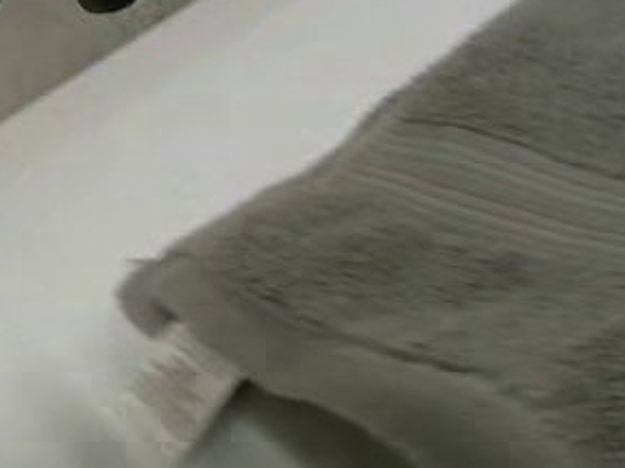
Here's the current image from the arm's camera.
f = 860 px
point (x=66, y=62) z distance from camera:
657 mm
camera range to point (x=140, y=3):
687 mm
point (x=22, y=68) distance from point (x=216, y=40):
160 mm
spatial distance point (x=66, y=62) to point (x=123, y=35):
52 mm
